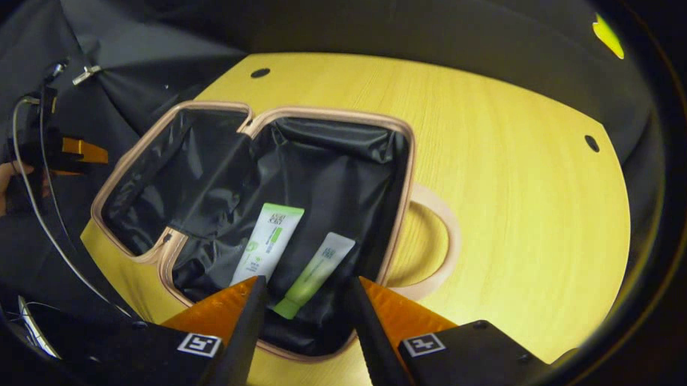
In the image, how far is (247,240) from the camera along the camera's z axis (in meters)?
0.268

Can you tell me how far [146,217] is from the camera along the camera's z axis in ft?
0.884

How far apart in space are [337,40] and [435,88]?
0.267m

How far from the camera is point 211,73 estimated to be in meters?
0.544

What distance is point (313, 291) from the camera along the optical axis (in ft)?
0.754

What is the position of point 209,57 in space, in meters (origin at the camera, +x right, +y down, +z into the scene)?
(-0.369, -0.449, 0.502)

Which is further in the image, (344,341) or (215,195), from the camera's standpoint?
(215,195)

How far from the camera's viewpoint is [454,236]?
0.215 metres

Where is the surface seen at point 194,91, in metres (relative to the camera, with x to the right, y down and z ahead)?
(-0.431, -0.343, 0.546)

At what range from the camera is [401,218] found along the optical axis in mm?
211

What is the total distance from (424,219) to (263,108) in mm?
390

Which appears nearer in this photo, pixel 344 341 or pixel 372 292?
pixel 372 292

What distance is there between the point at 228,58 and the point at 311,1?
35.2cm

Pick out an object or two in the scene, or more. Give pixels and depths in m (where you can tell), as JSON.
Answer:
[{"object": "open suitcase", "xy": [257, 200], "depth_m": 0.305}, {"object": "yellow table", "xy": [509, 204]}, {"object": "handle", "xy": [439, 234], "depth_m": 0.275}]

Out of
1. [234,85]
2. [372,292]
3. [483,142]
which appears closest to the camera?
[372,292]

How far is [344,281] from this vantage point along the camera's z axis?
23.8 cm

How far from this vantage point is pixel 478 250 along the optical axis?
270 millimetres

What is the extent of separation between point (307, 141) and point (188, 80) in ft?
1.694
